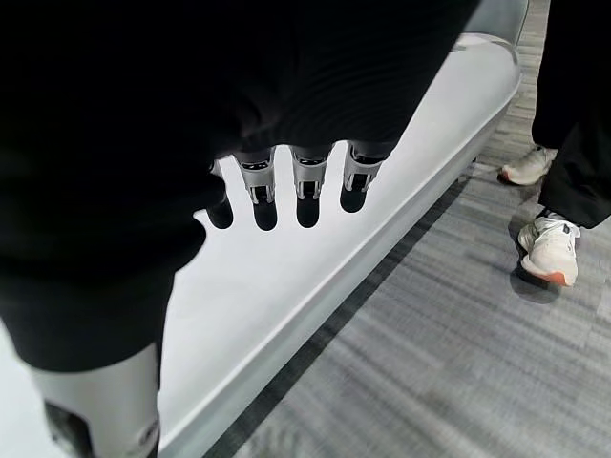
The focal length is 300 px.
Does the spot at (377, 426) fall at a range of less than 40 cm from the camera? (Y/N)
N

Does the spot at (207, 369) fall at a range of less than 20 cm from the camera? (Y/N)
N

Does the spot at (456, 117) fall at a range of less than 23 cm from the camera? (Y/N)
N

Does the spot at (327, 74) fall at a range of less than 11 cm from the camera? (Y/N)
Y

Does the spot at (287, 432) fall at a range of less than 100 cm from the camera? (Y/N)
Y

Does the spot at (389, 175) fall at a range of less than 18 cm from the camera? (Y/N)
N

